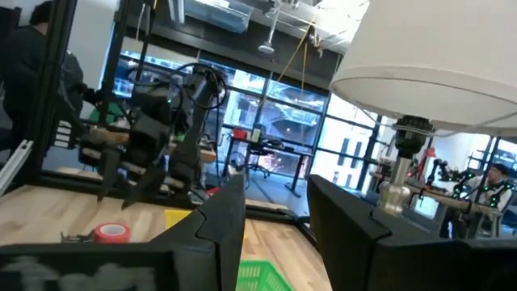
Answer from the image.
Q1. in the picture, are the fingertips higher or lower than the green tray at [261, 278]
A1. The fingertips are higher in the picture.

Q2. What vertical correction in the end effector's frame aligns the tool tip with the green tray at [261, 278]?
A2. It's 31.1 cm down in the gripper's frame.

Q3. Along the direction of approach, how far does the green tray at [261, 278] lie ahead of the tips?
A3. 24.0 cm more.

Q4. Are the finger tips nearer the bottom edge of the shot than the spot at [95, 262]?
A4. No.

